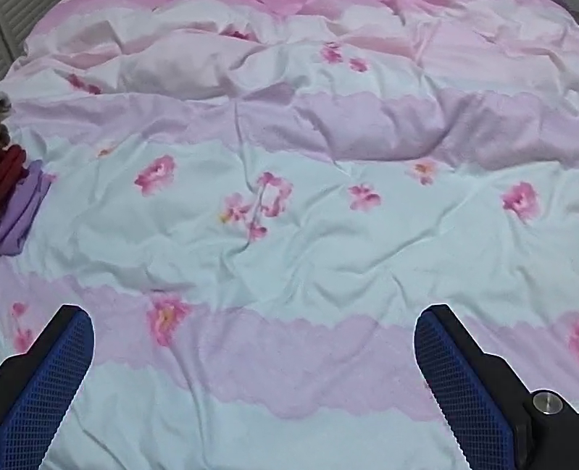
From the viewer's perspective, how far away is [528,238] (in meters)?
0.551

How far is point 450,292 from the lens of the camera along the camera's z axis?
1.730 feet

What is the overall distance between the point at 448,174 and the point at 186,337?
1.420 feet

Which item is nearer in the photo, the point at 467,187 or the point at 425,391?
the point at 425,391

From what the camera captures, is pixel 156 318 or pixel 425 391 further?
pixel 156 318

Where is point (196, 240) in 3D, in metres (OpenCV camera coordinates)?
(-0.124, 0.009, 0.591)

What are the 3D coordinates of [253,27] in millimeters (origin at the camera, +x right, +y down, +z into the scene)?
(-65, -391, 782)

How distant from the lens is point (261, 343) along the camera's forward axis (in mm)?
510

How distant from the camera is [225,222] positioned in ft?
1.980

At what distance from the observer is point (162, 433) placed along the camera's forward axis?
1.448ft

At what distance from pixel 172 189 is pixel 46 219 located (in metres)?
0.229

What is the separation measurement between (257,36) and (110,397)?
656 mm

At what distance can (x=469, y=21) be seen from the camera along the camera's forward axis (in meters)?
0.749

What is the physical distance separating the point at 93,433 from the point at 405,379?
13.93 inches

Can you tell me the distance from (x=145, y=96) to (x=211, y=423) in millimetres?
571

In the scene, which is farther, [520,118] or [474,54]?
[474,54]

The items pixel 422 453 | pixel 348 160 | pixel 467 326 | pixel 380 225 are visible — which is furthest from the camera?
pixel 348 160

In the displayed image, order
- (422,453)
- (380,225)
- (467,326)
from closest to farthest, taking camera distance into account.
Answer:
(422,453) → (467,326) → (380,225)

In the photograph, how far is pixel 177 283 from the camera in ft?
1.852

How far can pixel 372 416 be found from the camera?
447 millimetres

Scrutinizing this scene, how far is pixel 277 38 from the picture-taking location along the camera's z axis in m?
0.776

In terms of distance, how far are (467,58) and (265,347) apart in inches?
22.52

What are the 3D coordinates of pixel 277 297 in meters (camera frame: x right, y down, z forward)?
(-0.014, 0.076, 0.544)
